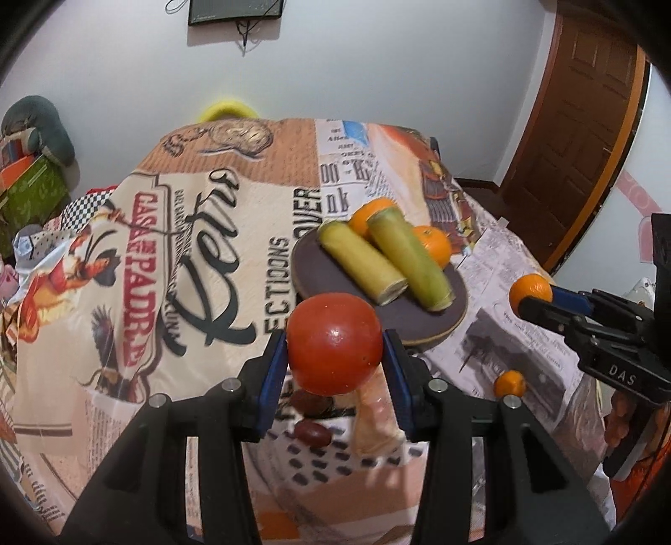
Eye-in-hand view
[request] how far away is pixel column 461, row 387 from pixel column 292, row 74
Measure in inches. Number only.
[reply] 50.5
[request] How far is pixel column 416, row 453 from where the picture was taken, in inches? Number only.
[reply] 6.1
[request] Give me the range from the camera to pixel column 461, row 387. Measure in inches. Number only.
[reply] 7.8
